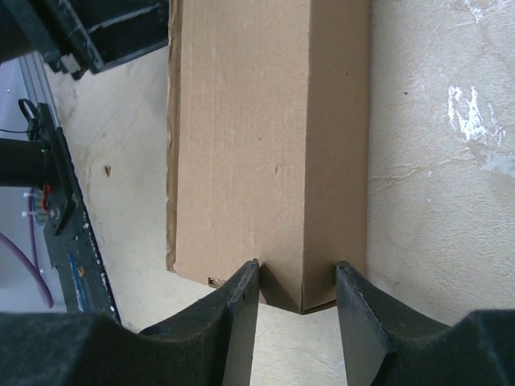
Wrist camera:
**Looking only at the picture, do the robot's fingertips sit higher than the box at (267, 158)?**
No.

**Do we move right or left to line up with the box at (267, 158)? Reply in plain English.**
To center on the box at (267, 158), the arm must translate left.

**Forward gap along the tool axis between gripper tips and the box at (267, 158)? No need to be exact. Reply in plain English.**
The box at (267, 158) lies ahead of the gripper tips, along the gripper axis, by 3 cm.

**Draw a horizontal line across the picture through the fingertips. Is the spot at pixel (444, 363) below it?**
Yes.

